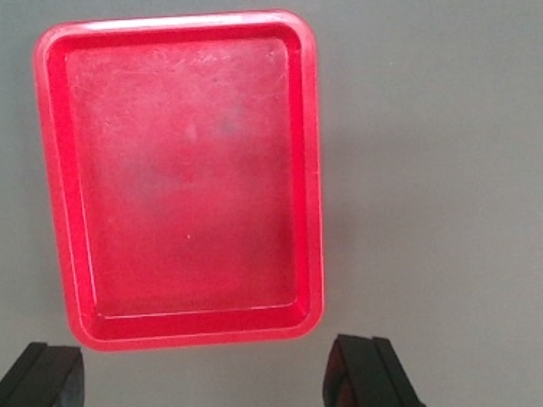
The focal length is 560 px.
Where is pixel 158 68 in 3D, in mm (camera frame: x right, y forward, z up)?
(-111, 537, 133)

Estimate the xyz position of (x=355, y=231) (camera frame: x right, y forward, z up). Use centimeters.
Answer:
(8.9, 60.0, -2.9)

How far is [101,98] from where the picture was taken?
0.54 meters

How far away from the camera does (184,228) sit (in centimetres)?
58.3

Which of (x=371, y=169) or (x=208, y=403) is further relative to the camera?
(x=208, y=403)

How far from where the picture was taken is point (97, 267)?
586 millimetres

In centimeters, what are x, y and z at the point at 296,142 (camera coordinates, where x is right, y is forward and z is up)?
(2.5, 56.0, 6.2)

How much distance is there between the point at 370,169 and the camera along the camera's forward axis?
0.58 meters

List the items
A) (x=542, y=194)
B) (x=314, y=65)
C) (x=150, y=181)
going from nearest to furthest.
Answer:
(x=314, y=65), (x=150, y=181), (x=542, y=194)

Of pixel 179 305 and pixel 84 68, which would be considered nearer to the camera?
pixel 84 68

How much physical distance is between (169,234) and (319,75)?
0.735 feet

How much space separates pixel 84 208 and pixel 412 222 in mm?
343

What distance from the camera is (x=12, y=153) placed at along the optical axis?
1.804 feet

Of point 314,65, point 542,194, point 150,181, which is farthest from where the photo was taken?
point 542,194

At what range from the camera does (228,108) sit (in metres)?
0.55

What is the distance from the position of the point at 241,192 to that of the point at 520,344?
363 mm

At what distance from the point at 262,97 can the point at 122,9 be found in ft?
0.52

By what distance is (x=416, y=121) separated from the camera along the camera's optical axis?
573 millimetres

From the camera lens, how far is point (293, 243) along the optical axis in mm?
596

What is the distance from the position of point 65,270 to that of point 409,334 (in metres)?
0.38

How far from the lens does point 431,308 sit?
2.069 ft

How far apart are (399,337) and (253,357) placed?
0.538 feet

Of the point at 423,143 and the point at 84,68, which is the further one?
the point at 423,143
